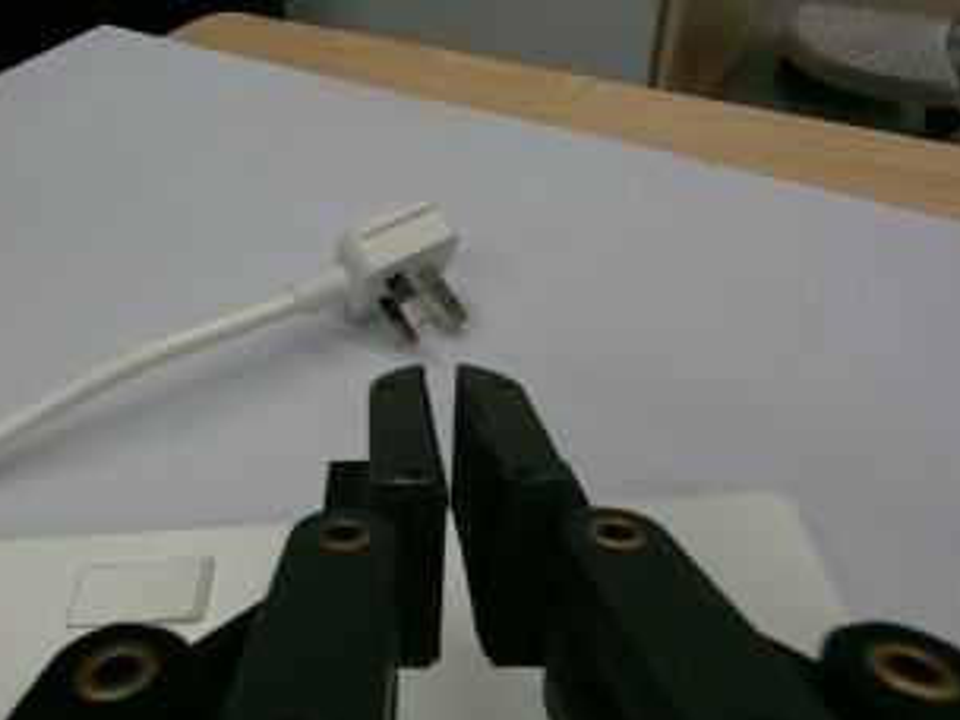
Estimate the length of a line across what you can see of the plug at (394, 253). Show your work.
Real span ≈ 3.4 cm
Opposite edges: (379, 215), (422, 320)
Span in pixels = √((422 − 379)² + (320 − 215)²) = 113 px
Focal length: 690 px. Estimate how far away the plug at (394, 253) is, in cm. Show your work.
Distance from the camera = focal length × real span / span in pixels = 690 × 3.4 / 113 = 20.8 cm
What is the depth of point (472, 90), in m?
0.38
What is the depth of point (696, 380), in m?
0.20
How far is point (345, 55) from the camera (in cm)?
43.3
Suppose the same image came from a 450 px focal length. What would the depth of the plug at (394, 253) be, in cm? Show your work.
Distance from the camera = focal length × real span / span in pixels = 450 × 3.4 / 113 = 13.5 cm
